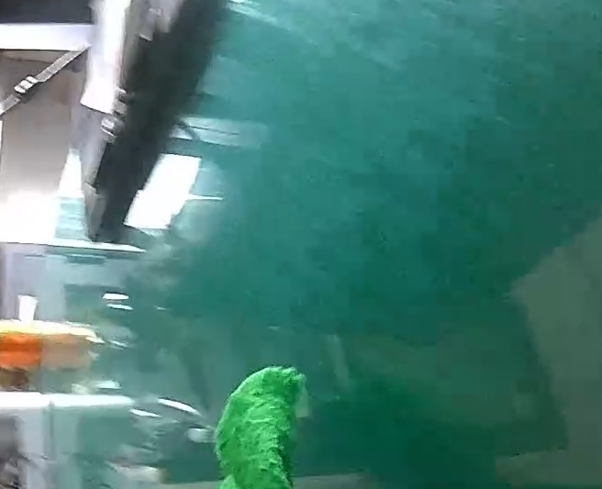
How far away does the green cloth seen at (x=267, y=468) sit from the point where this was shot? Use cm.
~13.1 centimeters
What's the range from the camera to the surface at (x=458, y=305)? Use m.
~0.164 meters
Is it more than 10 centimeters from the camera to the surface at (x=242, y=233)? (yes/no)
yes
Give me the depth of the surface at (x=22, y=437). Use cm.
~63.0 centimeters
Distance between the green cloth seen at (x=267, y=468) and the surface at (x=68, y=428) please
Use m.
~0.482 meters
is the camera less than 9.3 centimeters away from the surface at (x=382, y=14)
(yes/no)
no
